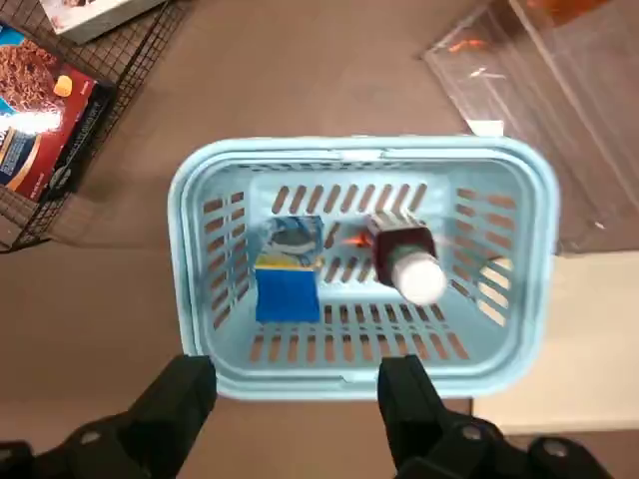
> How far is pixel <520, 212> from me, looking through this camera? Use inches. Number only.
13.3
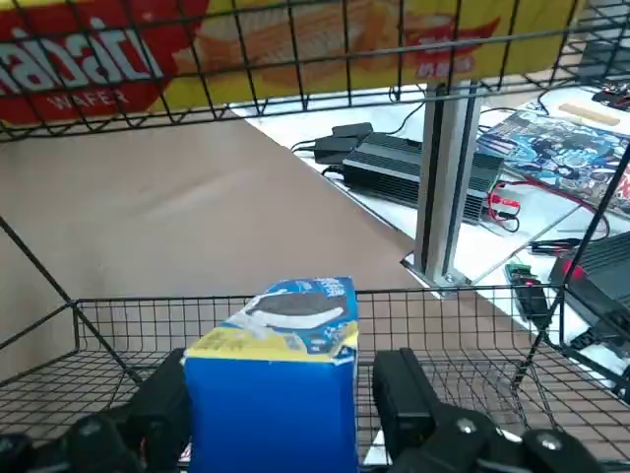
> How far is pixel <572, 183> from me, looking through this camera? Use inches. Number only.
24.5
